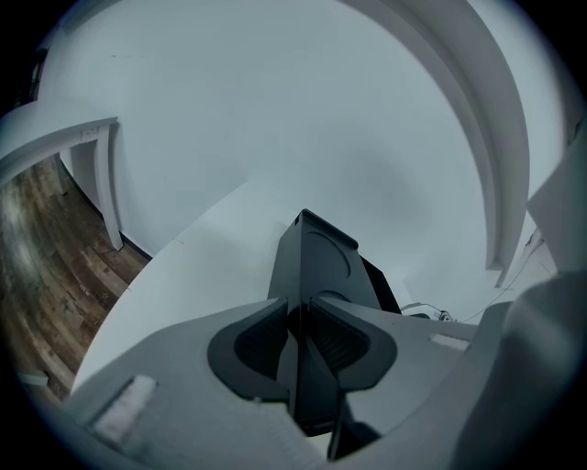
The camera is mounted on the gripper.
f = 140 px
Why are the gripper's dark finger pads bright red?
The finger pads aren't red; they are black or dark grey.
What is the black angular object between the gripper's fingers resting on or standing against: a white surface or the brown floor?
A white surface
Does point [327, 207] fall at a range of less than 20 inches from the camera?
yep
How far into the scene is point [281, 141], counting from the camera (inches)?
11.0 inches
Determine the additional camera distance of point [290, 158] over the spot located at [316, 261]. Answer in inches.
5.3 inches
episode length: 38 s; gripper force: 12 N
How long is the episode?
38 seconds
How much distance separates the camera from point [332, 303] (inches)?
3.6 inches
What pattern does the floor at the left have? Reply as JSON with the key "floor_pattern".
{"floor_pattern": "wood planks"}
